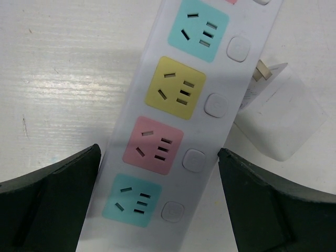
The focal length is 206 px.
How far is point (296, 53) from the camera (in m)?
0.18
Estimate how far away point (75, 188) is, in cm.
11.1
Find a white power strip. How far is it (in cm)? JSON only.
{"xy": [178, 100], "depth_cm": 13.0}
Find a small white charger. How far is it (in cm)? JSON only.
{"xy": [278, 123], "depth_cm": 15.2}
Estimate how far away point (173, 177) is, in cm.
13.5
